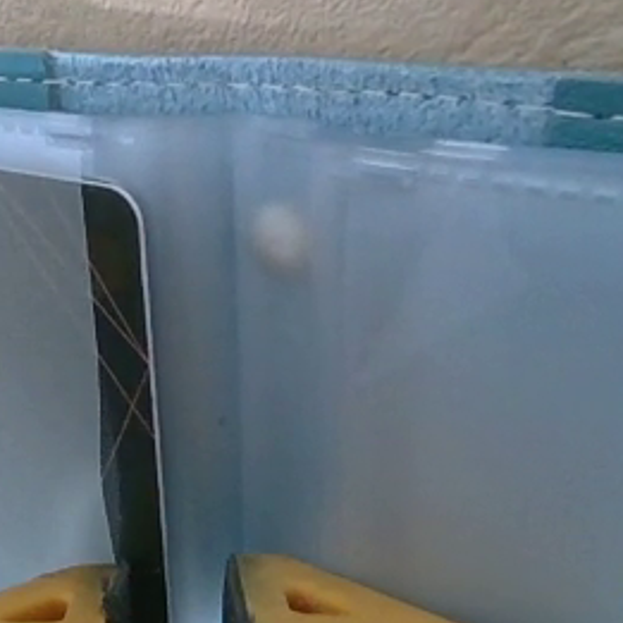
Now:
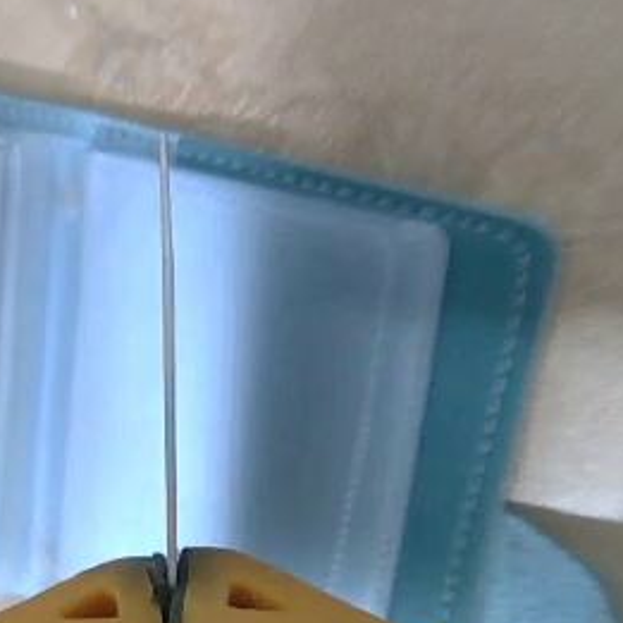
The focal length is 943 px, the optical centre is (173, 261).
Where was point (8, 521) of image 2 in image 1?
out of view
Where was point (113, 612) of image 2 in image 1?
on the gripper
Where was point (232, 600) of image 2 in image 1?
on the gripper
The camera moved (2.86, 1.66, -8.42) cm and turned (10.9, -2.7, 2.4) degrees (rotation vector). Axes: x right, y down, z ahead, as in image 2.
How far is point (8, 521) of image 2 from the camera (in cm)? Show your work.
Match in image 1: out of view, so can't triangulate
Depth ~ 18.5 cm
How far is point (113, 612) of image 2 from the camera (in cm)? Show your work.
Match in image 1: it moves with the camera, so can't triangulate
Depth ~ 8.1 cm
